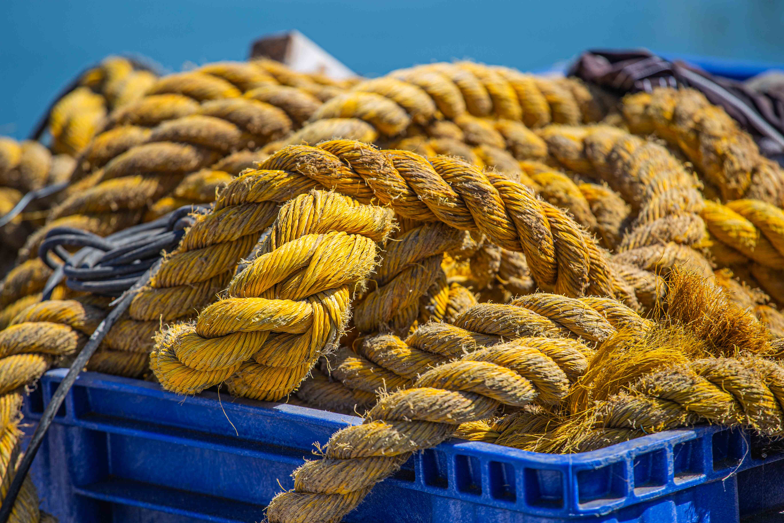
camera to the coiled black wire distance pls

100.1 centimeters

